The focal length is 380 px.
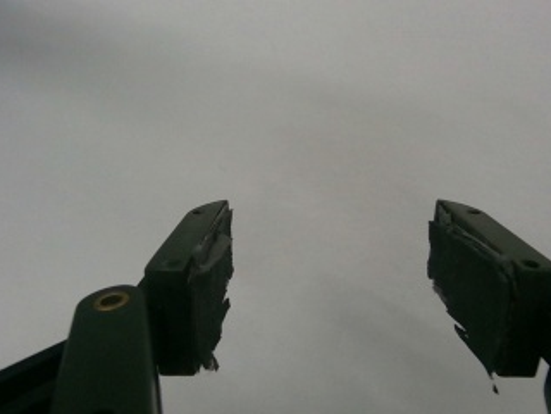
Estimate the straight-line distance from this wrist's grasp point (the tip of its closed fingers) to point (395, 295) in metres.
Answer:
0.058

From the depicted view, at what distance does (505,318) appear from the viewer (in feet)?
0.221

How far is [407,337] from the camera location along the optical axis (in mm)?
142

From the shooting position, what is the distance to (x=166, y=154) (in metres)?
0.200

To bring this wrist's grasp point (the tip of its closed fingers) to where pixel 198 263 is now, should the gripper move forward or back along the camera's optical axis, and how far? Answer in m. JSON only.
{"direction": "back", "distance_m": 0.036}

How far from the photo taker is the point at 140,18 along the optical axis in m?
0.258

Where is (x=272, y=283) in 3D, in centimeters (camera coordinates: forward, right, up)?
(16.0, -0.1, -3.3)

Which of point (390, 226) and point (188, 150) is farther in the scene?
point (188, 150)

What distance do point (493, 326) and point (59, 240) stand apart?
190mm

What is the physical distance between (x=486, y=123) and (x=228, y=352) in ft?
0.524

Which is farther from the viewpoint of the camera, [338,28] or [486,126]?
[338,28]

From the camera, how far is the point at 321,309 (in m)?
0.152

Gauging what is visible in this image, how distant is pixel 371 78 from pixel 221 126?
0.279 feet

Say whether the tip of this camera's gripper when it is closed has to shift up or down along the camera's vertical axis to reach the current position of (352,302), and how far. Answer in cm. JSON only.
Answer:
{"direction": "down", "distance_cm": 3.3}

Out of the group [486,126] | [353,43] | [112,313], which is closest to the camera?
[112,313]

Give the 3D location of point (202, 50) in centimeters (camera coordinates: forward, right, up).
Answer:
(23.2, -4.4, 9.6)

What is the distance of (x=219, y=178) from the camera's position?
0.188 m

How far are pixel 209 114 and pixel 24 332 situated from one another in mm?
134

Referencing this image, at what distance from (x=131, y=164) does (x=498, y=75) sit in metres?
0.198

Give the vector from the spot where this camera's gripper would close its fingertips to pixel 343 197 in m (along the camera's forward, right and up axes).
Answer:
(0.061, 0.016, 0.011)

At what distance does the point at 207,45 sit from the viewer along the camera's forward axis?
9.19 inches

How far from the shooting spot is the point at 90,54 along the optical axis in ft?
0.817

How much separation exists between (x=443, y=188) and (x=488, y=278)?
0.334ft

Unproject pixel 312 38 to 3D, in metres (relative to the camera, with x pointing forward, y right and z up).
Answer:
(0.221, 0.022, 0.100)

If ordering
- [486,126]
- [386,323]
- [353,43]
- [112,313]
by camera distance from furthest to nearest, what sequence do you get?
[353,43] > [486,126] > [386,323] > [112,313]

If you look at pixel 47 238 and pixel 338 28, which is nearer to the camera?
pixel 47 238

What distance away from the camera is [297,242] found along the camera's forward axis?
6.55 inches
